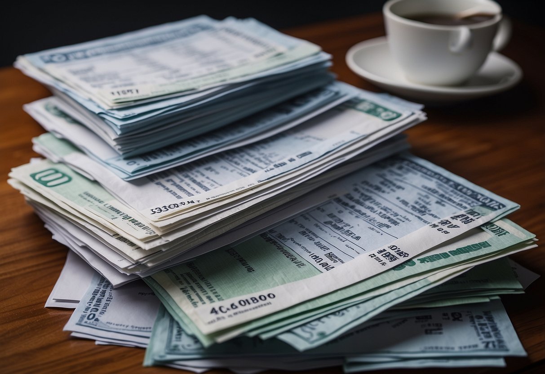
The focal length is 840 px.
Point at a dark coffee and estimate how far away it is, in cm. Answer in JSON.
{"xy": [449, 18], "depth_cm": 68.9}
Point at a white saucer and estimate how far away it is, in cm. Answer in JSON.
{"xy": [396, 84], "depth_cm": 65.8}
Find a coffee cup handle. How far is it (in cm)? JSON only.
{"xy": [502, 34], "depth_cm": 71.5}
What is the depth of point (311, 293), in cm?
47.9
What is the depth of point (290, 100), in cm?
61.9
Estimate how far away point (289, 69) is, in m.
0.602
